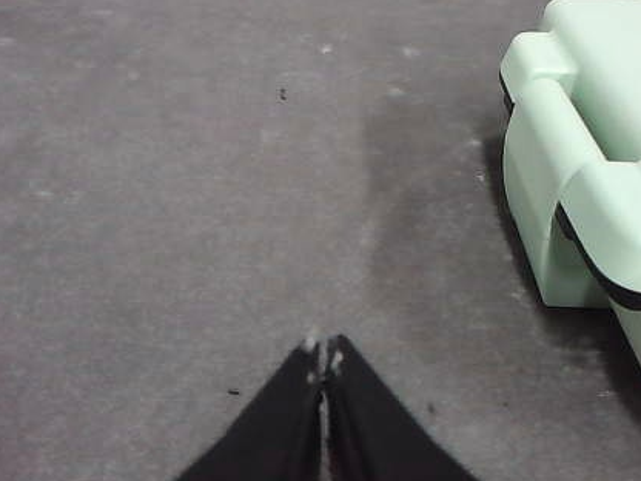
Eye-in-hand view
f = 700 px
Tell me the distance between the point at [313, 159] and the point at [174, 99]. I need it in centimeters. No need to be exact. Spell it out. eleven centimetres
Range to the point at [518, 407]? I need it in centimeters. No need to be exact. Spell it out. twenty-six centimetres
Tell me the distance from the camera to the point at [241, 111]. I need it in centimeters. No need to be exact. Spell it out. forty-three centimetres
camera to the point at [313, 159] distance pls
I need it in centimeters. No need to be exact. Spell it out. thirty-nine centimetres
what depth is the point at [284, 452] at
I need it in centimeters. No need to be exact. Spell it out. eight centimetres
